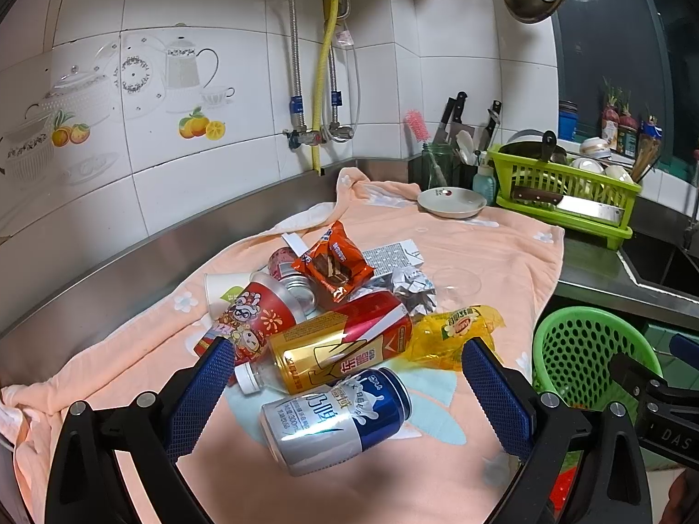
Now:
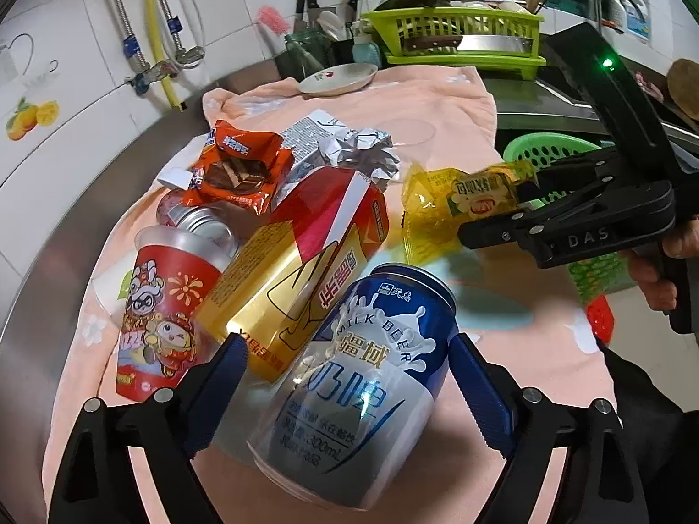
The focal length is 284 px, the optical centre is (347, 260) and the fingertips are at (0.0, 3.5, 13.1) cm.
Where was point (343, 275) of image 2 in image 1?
[361, 360]
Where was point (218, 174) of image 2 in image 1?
[322, 262]
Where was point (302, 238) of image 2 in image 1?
[348, 329]
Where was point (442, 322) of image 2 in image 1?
[388, 409]
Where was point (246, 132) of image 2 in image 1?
[349, 245]
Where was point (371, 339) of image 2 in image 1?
[347, 395]
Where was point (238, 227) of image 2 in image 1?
[320, 297]
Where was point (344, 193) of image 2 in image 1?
[385, 315]
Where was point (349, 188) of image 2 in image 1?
[389, 313]
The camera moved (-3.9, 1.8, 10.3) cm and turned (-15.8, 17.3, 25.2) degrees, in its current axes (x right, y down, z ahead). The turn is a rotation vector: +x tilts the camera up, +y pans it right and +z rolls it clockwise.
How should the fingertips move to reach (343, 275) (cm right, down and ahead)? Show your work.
Same point in image 1: (361, 360)
Lens distortion: too large to triangulate
Depth ~ 17.3 cm
Right of the camera = (x - centre x) * depth / focal length = (343 - 347) * 17.3 / 284 = -0.2 cm
Down from the camera = (y - centre y) * depth / focal length = (275 - 260) * 17.3 / 284 = 0.9 cm
From the fingertips = (right, down, depth) - fingertips = (-0.2, 0.9, 17.3) - (0.0, 3.5, 13.1) = (-0.2, -2.6, 4.2) cm
Between the fingers? no
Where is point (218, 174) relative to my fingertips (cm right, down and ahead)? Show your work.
Same point in image 1: (322, 262)
Lens distortion: too large to triangulate
Depth ~ 19.6 cm
Right of the camera ~ -9.9 cm
Down from the camera ~ -6.6 cm
From the fingertips = (right, down, depth) - fingertips = (-9.9, -6.6, 19.6) - (0.0, 3.5, 13.1) = (-9.9, -10.1, 6.5) cm
Between the fingers? no
